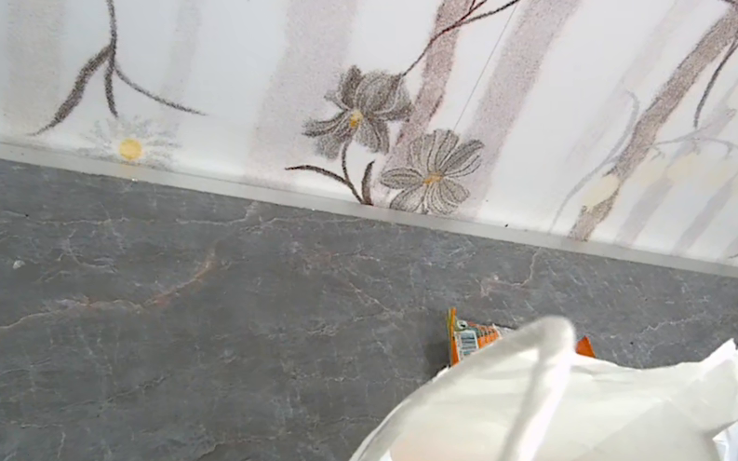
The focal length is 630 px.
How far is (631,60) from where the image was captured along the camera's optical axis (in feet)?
1.922

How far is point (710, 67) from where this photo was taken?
1.988 ft

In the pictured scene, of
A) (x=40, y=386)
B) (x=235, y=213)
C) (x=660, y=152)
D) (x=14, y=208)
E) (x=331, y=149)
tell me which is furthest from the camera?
(x=660, y=152)

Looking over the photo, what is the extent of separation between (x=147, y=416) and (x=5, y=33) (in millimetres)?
285

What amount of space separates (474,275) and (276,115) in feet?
0.769

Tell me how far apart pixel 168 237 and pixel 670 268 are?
1.903ft

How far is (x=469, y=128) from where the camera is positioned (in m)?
0.608

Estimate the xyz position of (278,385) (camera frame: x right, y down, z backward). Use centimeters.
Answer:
(-6.5, 10.7, -45.6)

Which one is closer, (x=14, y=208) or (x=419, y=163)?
(x=14, y=208)

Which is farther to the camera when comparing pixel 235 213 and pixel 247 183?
pixel 247 183

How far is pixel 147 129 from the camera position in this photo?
54.8 centimetres

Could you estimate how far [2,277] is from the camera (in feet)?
1.423

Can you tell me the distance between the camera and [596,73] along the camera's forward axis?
58.8 centimetres

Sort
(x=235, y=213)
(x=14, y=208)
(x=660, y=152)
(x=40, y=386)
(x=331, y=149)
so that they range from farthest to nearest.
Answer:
(x=660, y=152), (x=331, y=149), (x=235, y=213), (x=14, y=208), (x=40, y=386)

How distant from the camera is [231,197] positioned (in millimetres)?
557

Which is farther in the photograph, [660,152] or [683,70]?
[660,152]

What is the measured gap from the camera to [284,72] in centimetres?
53.4

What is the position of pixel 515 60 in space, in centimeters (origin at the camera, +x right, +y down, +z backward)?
(13.3, -14.2, -56.5)

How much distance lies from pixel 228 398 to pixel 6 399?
0.443ft

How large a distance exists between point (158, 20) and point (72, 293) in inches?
7.94

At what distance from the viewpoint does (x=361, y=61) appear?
539 mm

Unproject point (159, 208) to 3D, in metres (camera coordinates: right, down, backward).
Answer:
(-0.171, -0.016, -0.519)

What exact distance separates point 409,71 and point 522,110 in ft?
0.410
